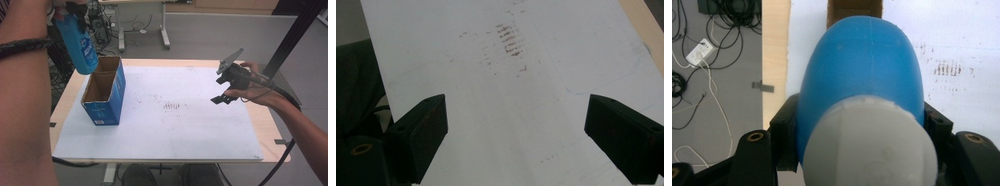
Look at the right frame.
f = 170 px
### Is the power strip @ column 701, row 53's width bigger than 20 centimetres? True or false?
false

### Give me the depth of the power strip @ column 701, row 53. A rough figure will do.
about 116 centimetres

